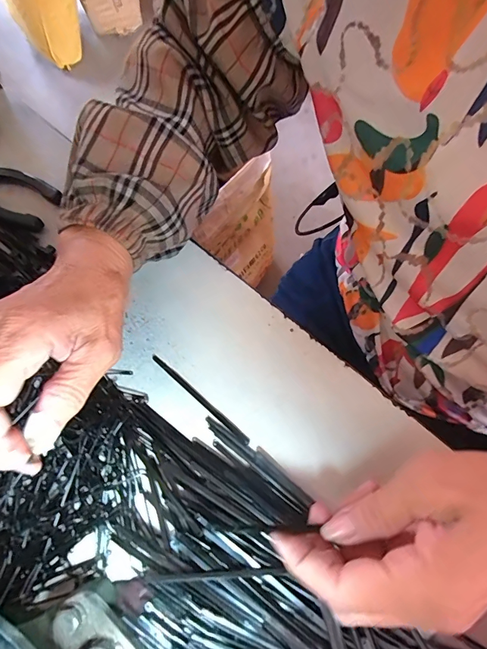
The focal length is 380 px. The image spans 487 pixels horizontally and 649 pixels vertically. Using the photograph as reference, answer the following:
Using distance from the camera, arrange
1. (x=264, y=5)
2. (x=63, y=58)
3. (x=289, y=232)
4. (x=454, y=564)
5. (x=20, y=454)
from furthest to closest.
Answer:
(x=63, y=58) → (x=289, y=232) → (x=264, y=5) → (x=20, y=454) → (x=454, y=564)

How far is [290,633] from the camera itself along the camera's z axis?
22.3 centimetres

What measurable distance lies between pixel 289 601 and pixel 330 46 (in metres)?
0.317

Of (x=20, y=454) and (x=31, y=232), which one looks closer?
(x=20, y=454)

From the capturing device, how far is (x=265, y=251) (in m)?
1.040

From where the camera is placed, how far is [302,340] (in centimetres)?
29.7

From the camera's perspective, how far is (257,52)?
0.250 m

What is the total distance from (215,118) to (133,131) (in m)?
0.066

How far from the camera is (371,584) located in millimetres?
168

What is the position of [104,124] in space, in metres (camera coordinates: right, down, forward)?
(-0.092, -0.132, 0.253)

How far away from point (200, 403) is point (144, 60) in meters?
0.250

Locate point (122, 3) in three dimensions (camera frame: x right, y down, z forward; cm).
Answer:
(-49.9, -133.0, 158.5)

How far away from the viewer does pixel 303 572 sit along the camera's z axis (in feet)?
0.607

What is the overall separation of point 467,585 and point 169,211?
0.822 feet

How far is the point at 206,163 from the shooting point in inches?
11.20

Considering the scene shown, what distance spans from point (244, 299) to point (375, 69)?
0.172 meters

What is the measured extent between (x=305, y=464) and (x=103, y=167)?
24.1 cm

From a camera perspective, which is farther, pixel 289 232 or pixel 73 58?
pixel 73 58

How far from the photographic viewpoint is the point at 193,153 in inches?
10.72

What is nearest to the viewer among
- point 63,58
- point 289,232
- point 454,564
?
point 454,564

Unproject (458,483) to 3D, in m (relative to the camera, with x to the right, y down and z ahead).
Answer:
(0.097, 0.071, 0.172)

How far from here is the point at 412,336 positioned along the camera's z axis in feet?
1.050

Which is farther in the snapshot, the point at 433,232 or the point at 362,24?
the point at 433,232
